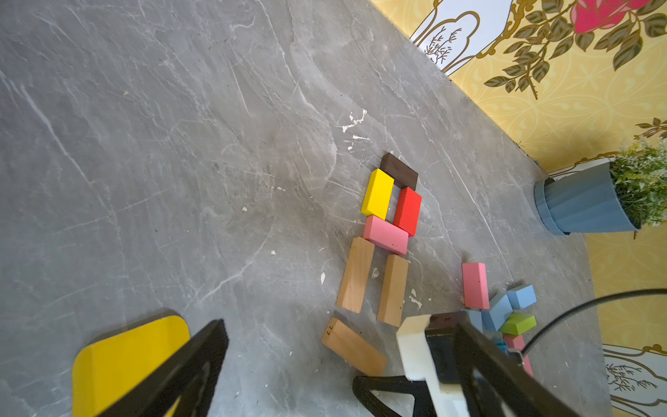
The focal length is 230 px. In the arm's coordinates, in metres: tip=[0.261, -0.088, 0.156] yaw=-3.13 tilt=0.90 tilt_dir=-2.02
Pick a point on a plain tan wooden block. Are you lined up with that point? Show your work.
Plain tan wooden block: at (341, 339)
Going straight down, the gripper lands at: (258, 304)
Error right in the picture ≈ 0.083 m
Error up in the picture ≈ -0.034 m
Picture right, in the arm's axes = (cos(yaw), sin(yaw)) = (cos(-3.13), sin(-3.13)) = (-1.000, -0.012)
Picture up, in the arm's axes = (-sin(yaw), cos(yaw)) = (0.012, -1.000)
Move = error right * picture right + error up * picture up = 0.083 * (-1.000, -0.012) + (-0.034) * (0.012, -1.000) = (-0.083, 0.033) m
Target = tip + move = (0.261, -0.088) + (-0.083, 0.033) = (0.178, -0.055) m
Distance to move = sqrt((-0.083)^2 + 0.033^2) = 0.089 m
Lined up (within 0.02 m)? 0.089 >= 0.02, so no
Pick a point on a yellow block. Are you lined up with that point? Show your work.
Yellow block: at (380, 184)
Going straight down, the gripper lands at: (258, 304)
Error right in the picture ≈ 0.143 m
Error up in the picture ≈ 0.133 m
Picture right, in the arm's axes = (cos(yaw), sin(yaw)) = (cos(-3.13), sin(-3.13)) = (-1.000, -0.012)
Picture up, in the arm's axes = (-sin(yaw), cos(yaw)) = (0.012, -1.000)
Move = error right * picture right + error up * picture up = 0.143 * (-1.000, -0.012) + 0.133 * (0.012, -1.000) = (-0.141, -0.135) m
Target = tip + move = (0.261, -0.088) + (-0.141, -0.135) = (0.120, -0.223) m
Distance to move = sqrt((-0.141)^2 + (-0.135)^2) = 0.195 m
Lined up (within 0.02 m)? 0.195 >= 0.02, so no
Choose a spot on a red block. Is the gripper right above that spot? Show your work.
Red block: at (406, 218)
Going straight down, the gripper lands at: (258, 304)
Error right in the picture ≈ 0.184 m
Error up in the picture ≈ 0.096 m
Picture right, in the arm's axes = (cos(yaw), sin(yaw)) = (cos(-3.13), sin(-3.13)) = (-1.000, -0.012)
Picture up, in the arm's axes = (-sin(yaw), cos(yaw)) = (0.012, -1.000)
Move = error right * picture right + error up * picture up = 0.184 * (-1.000, -0.012) + 0.096 * (0.012, -1.000) = (-0.183, -0.098) m
Target = tip + move = (0.261, -0.088) + (-0.183, -0.098) = (0.078, -0.186) m
Distance to move = sqrt((-0.183)^2 + (-0.098)^2) = 0.208 m
Lined up (within 0.02 m)? 0.208 >= 0.02, so no
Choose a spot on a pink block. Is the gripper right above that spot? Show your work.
Pink block: at (383, 233)
Going straight down, the gripper lands at: (258, 304)
Error right in the picture ≈ 0.142 m
Error up in the picture ≈ 0.072 m
Picture right, in the arm's axes = (cos(yaw), sin(yaw)) = (cos(-3.13), sin(-3.13)) = (-1.000, -0.012)
Picture up, in the arm's axes = (-sin(yaw), cos(yaw)) = (0.012, -1.000)
Move = error right * picture right + error up * picture up = 0.142 * (-1.000, -0.012) + 0.072 * (0.012, -1.000) = (-0.141, -0.074) m
Target = tip + move = (0.261, -0.088) + (-0.141, -0.074) = (0.120, -0.162) m
Distance to move = sqrt((-0.141)^2 + (-0.074)^2) = 0.159 m
Lined up (within 0.02 m)? 0.159 >= 0.02, so no
